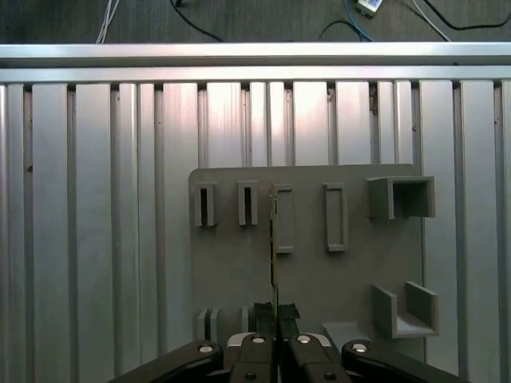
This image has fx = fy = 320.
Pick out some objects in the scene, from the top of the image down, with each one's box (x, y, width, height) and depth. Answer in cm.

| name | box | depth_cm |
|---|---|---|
| white cable | [96, 0, 24, 43] | 112.0 |
| gray plastic fixture board | [189, 164, 249, 178] | 27.3 |

